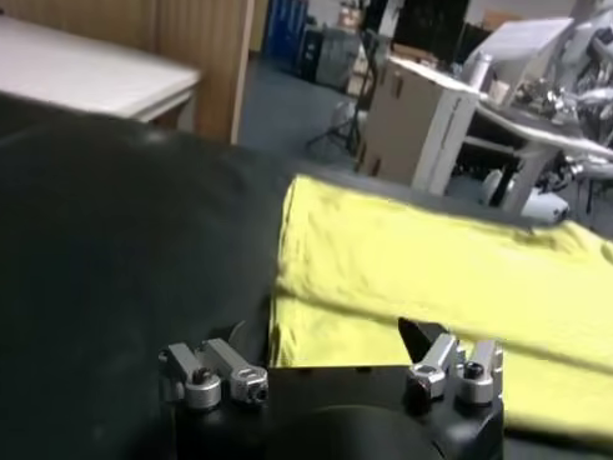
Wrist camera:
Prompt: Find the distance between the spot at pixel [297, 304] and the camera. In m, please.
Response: About 0.307 meters.

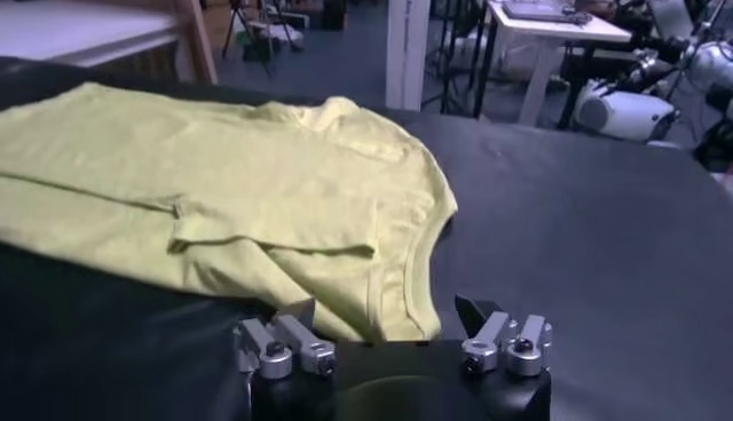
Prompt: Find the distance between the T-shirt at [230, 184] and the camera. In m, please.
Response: About 0.386 meters.

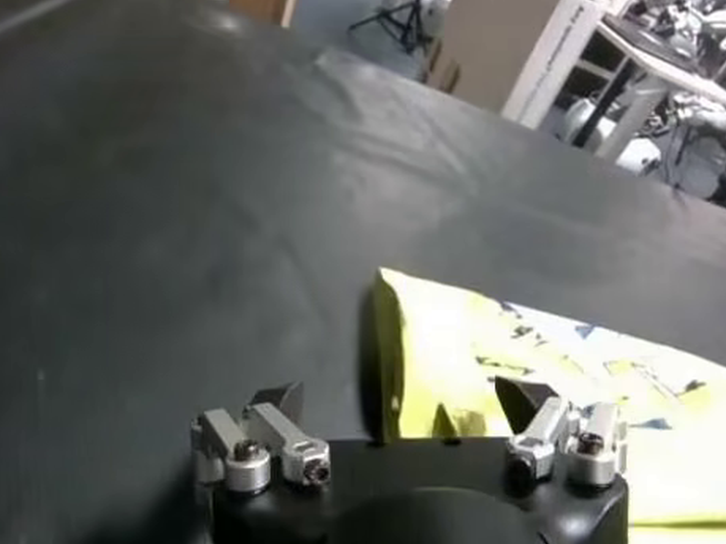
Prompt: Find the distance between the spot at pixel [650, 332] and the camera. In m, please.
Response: About 0.387 meters.

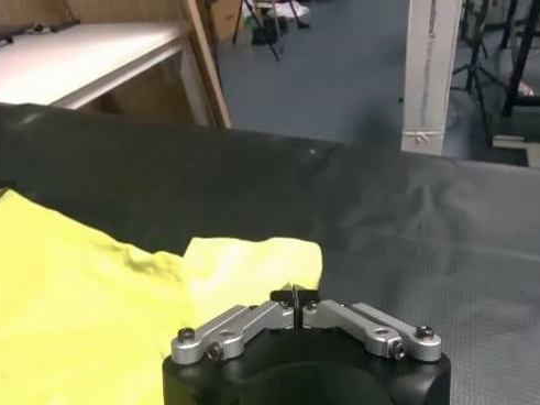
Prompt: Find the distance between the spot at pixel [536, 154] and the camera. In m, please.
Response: About 1.518 meters.

